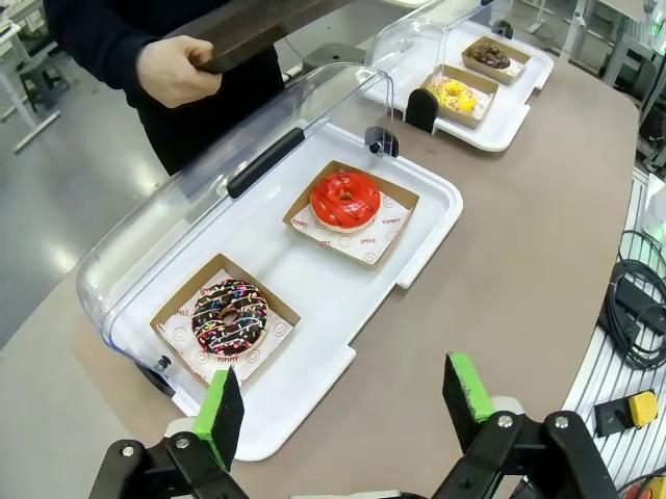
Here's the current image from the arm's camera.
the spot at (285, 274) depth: 47.7 centimetres
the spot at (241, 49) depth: 41.0 centimetres
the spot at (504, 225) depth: 51.4 centimetres
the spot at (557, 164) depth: 57.4 centimetres
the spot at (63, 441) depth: 37.8 centimetres
